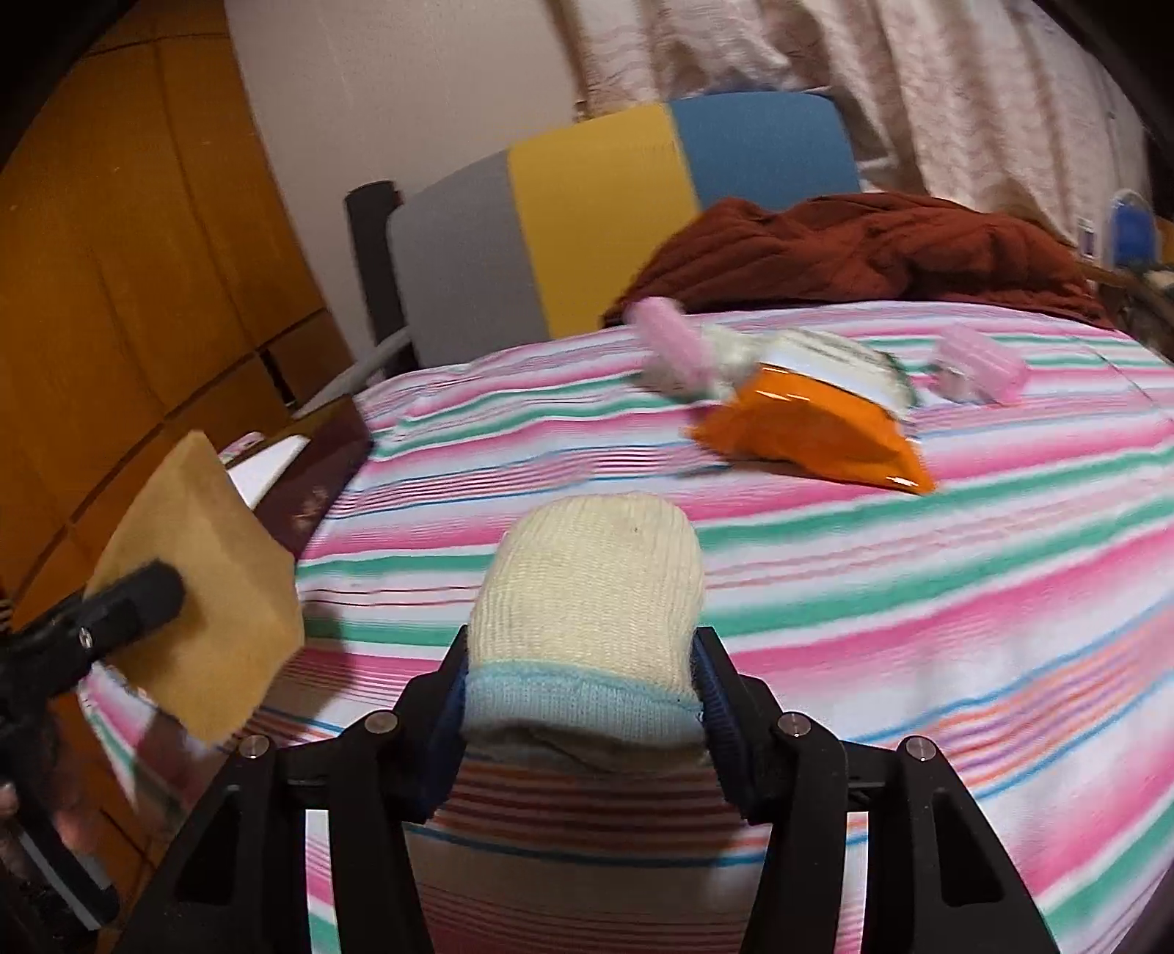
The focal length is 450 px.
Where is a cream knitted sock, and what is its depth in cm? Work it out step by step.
Location: (587, 594)
Edge pixels: (468, 633), (693, 633)
Size in the image = 693 - 468 = 225 px
True size ~ 5.2 cm
Depth = focal length * true size / size in the image = 450 * 5.2 / 225 = 10.4 cm
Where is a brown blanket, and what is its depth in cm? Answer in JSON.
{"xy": [864, 246], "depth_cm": 31.5}
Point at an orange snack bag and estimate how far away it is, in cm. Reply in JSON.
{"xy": [814, 437], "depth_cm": 17.9}
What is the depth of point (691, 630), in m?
0.103
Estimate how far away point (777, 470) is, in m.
0.206
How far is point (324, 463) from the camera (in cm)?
29.7
